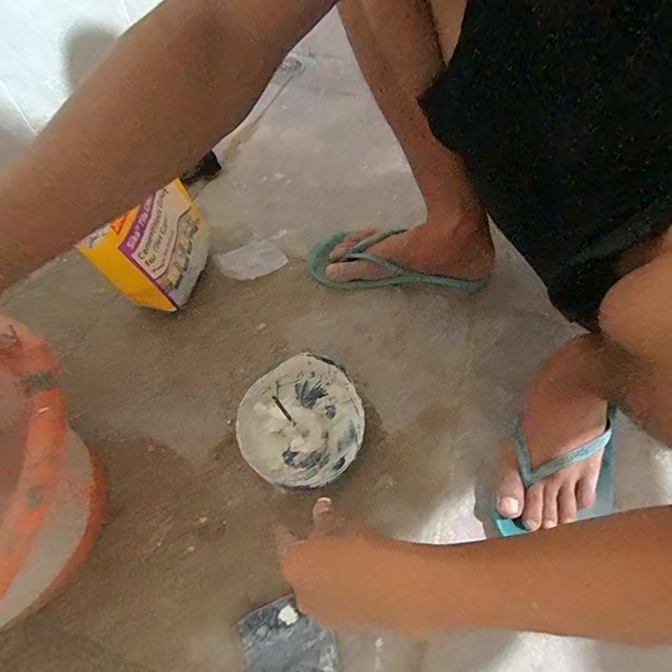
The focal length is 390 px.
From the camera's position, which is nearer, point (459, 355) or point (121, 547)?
point (121, 547)

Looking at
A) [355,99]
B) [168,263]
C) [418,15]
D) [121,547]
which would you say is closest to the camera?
[418,15]

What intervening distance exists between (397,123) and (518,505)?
435 mm

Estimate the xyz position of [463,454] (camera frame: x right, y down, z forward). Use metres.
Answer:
(0.146, 0.135, 0.449)

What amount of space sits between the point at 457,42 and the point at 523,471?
424mm

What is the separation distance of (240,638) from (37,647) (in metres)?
0.182

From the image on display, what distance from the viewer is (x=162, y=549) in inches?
15.65

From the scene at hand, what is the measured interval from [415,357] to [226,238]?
13.83 inches

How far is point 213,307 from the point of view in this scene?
0.555m

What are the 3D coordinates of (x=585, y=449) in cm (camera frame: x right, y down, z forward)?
(26.1, 11.9, 41.2)

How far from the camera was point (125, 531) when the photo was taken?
1.321ft

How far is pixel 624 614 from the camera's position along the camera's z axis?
21.1 cm

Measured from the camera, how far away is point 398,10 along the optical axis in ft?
1.156

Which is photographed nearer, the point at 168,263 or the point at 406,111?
the point at 406,111

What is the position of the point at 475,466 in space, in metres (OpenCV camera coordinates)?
(0.154, 0.144, 0.434)

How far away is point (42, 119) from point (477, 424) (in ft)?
2.396

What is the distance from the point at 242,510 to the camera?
42.3 cm

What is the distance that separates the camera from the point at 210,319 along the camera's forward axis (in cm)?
54.7

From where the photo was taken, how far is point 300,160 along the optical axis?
747 mm

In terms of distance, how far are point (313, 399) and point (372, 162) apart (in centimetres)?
49.3

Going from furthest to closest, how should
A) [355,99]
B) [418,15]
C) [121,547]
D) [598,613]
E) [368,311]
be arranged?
[355,99], [368,311], [121,547], [418,15], [598,613]

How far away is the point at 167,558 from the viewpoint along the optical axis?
39.4 cm
